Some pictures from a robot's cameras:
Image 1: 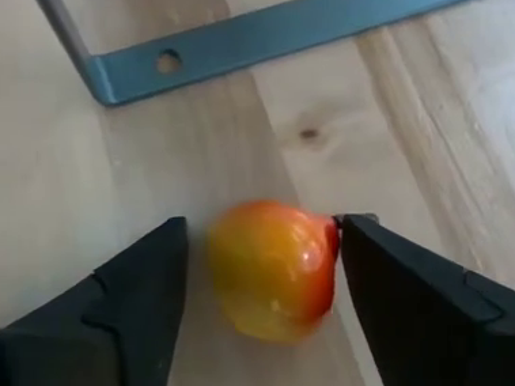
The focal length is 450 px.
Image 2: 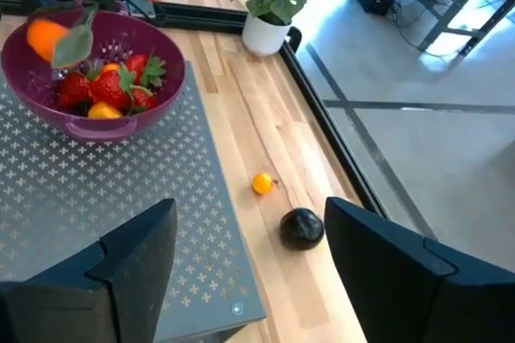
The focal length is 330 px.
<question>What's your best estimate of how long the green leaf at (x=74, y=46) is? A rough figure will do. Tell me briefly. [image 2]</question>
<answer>Roughly 4 centimeters.</answer>
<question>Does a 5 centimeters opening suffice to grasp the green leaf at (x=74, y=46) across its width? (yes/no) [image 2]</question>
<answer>yes</answer>
